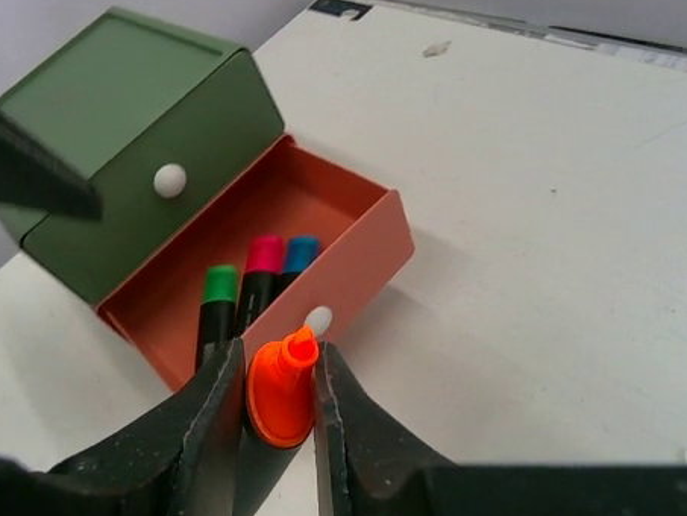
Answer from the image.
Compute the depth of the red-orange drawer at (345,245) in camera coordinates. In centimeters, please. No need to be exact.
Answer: About 36 centimeters.
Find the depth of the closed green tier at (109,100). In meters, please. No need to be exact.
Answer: About 0.41 meters.
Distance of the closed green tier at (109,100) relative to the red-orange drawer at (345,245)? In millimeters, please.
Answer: About 198 millimeters.
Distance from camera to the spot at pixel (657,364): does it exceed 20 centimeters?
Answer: Yes.
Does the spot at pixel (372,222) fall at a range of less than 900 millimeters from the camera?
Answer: Yes.
